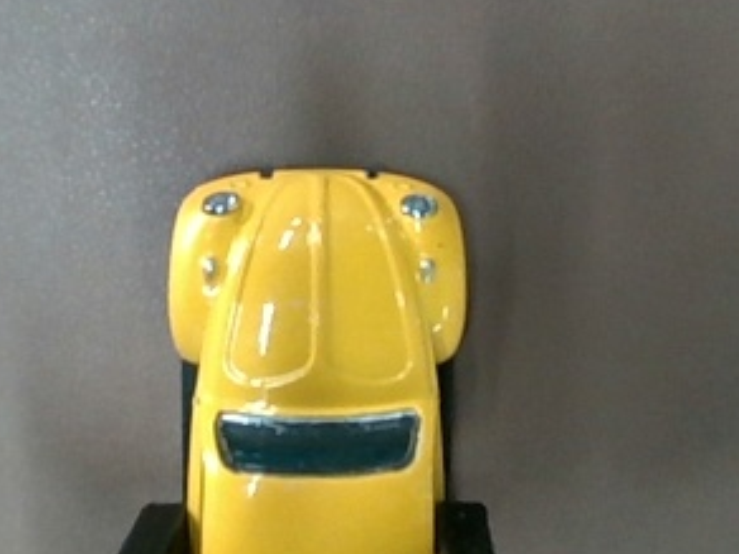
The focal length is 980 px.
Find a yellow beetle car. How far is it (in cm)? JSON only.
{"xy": [317, 282], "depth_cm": 15.1}
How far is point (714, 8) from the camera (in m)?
0.170
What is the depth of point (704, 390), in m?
0.176
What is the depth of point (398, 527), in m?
0.148
